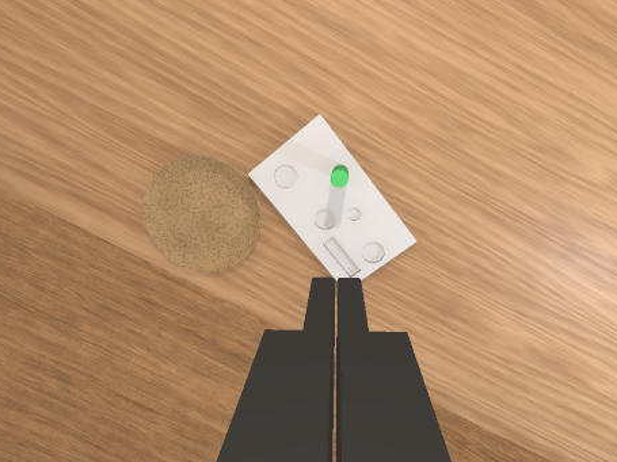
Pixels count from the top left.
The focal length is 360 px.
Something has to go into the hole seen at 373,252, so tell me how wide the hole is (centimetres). 3.2
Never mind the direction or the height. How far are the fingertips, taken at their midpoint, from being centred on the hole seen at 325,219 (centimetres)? 5.5
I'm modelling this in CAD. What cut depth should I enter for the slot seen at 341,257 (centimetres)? 0.7
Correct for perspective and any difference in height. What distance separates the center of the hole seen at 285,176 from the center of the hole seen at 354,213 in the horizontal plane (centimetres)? 10.7
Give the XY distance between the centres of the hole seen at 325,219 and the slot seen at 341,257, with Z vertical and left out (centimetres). 6.1
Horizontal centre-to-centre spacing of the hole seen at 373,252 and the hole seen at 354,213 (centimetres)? 6.2
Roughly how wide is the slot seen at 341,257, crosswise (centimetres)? 1.9
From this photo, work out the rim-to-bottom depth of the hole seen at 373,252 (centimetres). 0.6
